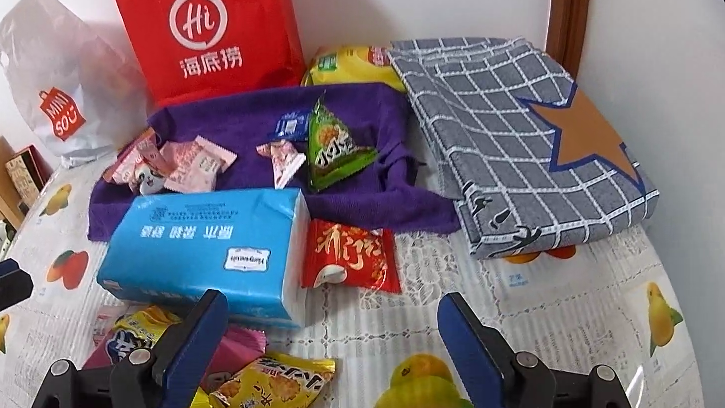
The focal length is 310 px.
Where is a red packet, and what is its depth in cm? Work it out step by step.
Location: (355, 256)
Endpoints: (351, 286), (355, 227)
Size in pixels = sqrt((355 - 351)^2 + (286 - 227)^2) = 59 px
Actual size: about 4.2 cm
Depth = focal length * actual size / size in pixels = 310 * 4.2 / 59 = 22.1 cm
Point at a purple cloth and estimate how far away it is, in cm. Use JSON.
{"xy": [376, 198], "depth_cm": 22.8}
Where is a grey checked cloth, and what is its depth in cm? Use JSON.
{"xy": [471, 90], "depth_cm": 34.1}
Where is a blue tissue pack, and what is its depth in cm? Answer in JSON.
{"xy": [238, 243], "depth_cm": 18.1}
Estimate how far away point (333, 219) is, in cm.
23.5
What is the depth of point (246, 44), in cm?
33.8
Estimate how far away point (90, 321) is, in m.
0.21
